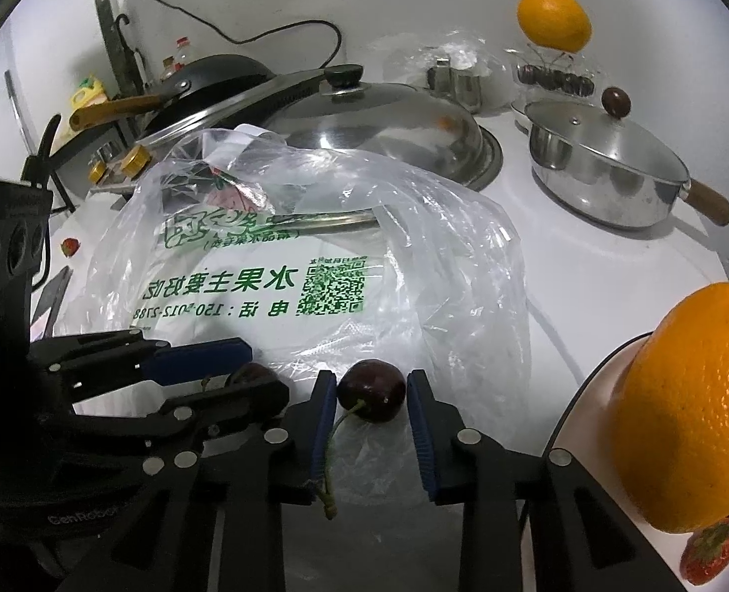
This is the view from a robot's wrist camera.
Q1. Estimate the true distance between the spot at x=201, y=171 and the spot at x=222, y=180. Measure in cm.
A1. 3.1 cm.

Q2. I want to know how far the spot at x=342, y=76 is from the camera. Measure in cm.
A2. 25.2 cm.

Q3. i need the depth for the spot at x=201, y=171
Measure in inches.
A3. 8.9 in.

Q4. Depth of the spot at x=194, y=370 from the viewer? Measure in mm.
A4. 133 mm.

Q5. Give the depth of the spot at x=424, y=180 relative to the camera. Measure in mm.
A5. 138 mm.

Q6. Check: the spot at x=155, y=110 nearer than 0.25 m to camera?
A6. Nope.

